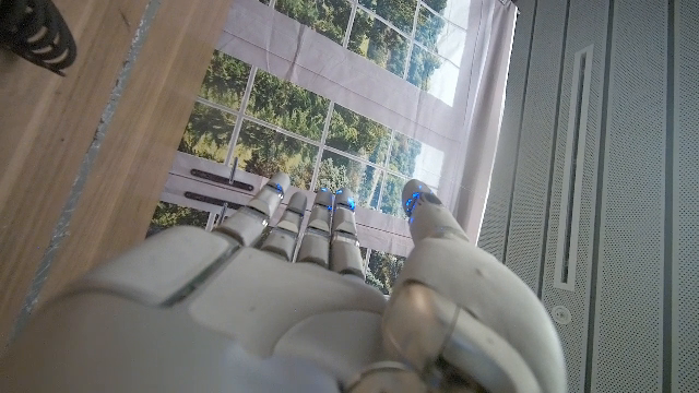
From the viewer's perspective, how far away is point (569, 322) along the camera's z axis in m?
1.068

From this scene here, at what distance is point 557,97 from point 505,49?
78.9 cm

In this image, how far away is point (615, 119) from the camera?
3.730ft

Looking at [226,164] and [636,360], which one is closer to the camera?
[226,164]

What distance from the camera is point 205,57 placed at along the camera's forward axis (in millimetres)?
501

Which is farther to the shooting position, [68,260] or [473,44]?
[473,44]

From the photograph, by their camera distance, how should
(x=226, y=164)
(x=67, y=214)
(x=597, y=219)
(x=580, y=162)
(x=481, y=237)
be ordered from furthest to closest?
(x=481, y=237)
(x=580, y=162)
(x=597, y=219)
(x=226, y=164)
(x=67, y=214)

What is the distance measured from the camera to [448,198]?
2.599ft

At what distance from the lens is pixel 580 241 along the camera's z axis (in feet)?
3.668

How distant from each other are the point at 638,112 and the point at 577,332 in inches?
36.50

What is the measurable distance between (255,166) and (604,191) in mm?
1453

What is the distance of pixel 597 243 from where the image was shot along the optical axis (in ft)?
3.489

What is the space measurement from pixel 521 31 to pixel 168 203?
90.36 inches

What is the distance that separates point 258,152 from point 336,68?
0.299 metres

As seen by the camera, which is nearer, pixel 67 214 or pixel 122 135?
pixel 67 214

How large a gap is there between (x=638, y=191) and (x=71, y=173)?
1.629 m

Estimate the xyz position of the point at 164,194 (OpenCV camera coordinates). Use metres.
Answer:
(-0.383, -0.019, 0.493)

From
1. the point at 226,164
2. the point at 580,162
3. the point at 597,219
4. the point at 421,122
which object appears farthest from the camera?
the point at 580,162

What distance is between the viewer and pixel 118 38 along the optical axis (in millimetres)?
244

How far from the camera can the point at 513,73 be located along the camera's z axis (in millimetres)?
1673

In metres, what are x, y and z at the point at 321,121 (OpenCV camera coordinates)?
(-0.084, -0.200, 0.635)

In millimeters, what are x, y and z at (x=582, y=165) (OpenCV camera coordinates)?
(1118, -179, 1196)

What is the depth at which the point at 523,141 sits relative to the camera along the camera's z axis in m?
1.475
